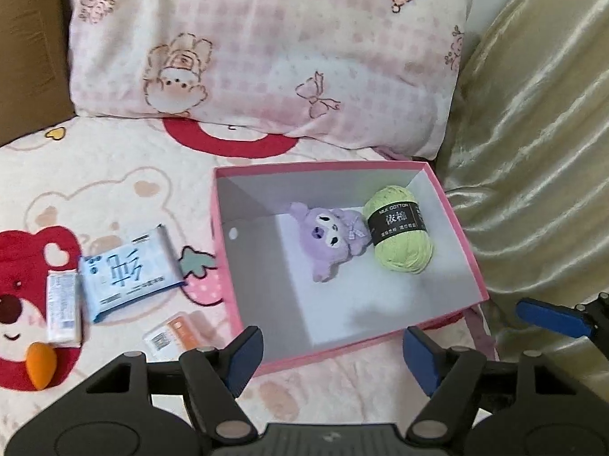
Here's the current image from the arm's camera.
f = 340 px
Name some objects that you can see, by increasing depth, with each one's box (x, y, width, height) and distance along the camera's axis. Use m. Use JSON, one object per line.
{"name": "white orange small box", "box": [143, 312, 63, 49], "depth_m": 0.315}
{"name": "blue white tissue pack", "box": [79, 225, 104, 98], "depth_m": 0.346}
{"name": "pink white box", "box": [212, 161, 276, 213], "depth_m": 0.401}
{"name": "purple plush toy", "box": [290, 202, 80, 80], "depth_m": 0.414}
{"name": "green yarn ball", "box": [362, 186, 71, 88], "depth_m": 0.416}

